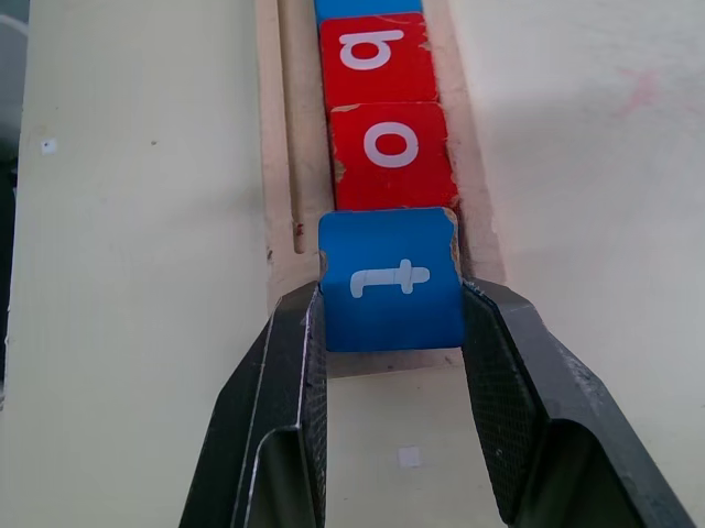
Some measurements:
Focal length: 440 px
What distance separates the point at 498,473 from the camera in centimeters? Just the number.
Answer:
7.0
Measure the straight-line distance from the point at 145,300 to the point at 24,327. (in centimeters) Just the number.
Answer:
3.3
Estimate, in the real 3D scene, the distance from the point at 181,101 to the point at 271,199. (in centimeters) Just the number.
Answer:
4.6
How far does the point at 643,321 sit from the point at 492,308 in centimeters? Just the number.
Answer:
6.3
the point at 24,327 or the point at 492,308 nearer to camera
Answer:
point at 492,308
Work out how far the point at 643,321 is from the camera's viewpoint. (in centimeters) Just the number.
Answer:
11.3
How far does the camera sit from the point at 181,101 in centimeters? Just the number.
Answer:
13.0
